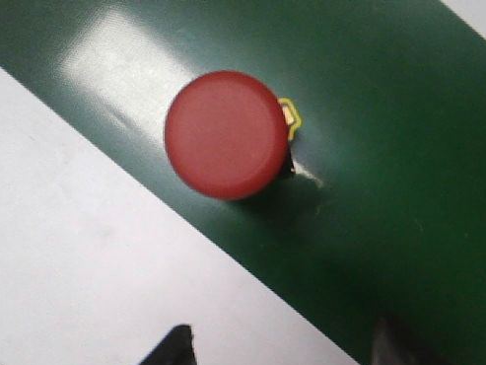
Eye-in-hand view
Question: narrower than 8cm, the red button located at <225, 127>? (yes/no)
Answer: Yes

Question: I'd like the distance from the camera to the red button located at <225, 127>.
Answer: 15.0cm

